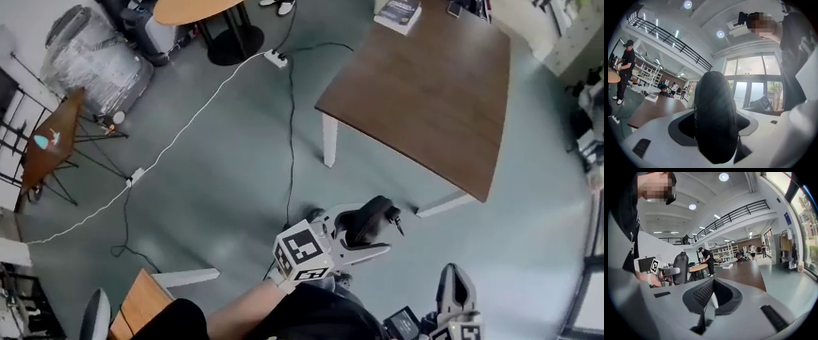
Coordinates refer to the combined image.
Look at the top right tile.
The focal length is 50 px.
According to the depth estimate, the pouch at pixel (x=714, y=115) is 0.08 meters from the camera.
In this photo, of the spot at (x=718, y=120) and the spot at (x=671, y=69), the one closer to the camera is the spot at (x=718, y=120).
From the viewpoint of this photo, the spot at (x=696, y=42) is 3.00 meters away.
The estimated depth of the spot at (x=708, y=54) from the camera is 3.93 meters.
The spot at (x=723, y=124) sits 0.07 meters from the camera.
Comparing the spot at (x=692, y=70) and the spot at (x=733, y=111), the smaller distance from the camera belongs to the spot at (x=733, y=111).
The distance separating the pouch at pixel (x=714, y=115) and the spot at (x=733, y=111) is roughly 0.03 meters.
